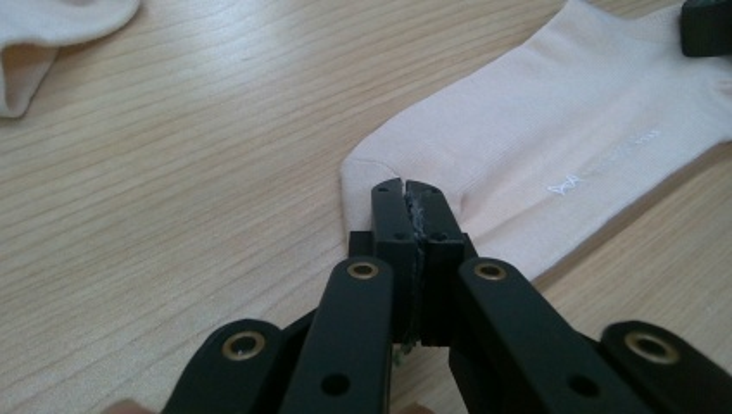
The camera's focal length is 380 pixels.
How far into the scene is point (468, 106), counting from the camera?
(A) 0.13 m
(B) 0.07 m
(A) 0.13 m
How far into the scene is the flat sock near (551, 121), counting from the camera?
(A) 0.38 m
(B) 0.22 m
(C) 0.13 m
(C) 0.13 m
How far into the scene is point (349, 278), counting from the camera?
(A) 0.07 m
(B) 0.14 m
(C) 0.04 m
(A) 0.07 m
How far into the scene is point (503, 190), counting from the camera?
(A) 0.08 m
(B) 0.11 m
(B) 0.11 m
